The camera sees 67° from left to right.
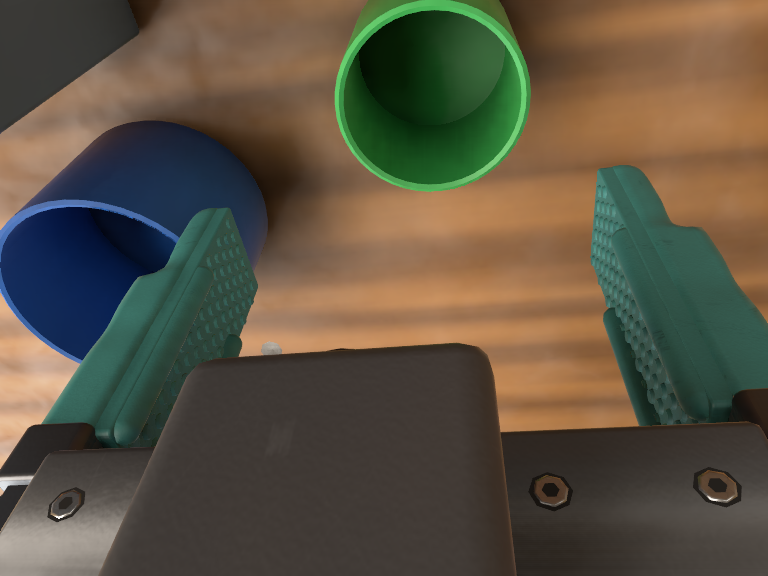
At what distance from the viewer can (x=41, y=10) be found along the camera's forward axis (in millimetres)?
172

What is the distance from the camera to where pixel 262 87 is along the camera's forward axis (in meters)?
0.239

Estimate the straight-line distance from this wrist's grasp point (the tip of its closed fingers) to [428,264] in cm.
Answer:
13.3

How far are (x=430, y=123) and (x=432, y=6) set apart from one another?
7.7 centimetres

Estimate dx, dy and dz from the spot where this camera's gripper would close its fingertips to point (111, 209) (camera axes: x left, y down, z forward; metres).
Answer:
(0.100, -0.012, 0.039)

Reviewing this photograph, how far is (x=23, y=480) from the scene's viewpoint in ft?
0.298

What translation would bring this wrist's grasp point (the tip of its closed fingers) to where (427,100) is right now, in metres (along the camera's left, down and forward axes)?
(-0.010, -0.061, 0.077)

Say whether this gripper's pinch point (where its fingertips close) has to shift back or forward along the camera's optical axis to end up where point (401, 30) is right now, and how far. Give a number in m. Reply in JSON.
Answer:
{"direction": "forward", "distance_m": 0.061}

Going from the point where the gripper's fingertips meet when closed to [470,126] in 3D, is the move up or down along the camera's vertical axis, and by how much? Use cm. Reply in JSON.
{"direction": "up", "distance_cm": 4.8}

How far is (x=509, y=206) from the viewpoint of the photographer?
0.266 metres

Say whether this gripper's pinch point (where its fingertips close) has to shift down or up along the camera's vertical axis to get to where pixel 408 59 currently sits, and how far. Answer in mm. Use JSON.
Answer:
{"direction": "up", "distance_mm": 74}

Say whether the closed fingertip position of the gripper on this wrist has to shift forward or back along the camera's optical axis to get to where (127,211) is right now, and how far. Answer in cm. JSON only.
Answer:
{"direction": "forward", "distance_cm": 4.0}

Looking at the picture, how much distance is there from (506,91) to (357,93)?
0.055 meters

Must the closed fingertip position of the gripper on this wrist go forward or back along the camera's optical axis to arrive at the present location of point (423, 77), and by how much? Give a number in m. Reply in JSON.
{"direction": "forward", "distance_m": 0.072}

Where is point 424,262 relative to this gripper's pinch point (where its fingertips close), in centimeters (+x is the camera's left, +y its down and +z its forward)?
(-1.3, 0.2, 13.2)

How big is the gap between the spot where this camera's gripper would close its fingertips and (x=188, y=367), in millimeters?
68

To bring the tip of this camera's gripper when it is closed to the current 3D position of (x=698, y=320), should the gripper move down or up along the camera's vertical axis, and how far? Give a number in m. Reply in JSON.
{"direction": "down", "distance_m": 0.021}

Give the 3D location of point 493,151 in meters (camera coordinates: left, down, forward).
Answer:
(-0.037, -0.047, 0.197)

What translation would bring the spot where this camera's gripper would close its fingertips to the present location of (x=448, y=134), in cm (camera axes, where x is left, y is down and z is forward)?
(-1.8, -4.6, 7.4)

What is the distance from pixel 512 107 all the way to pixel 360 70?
6.6cm
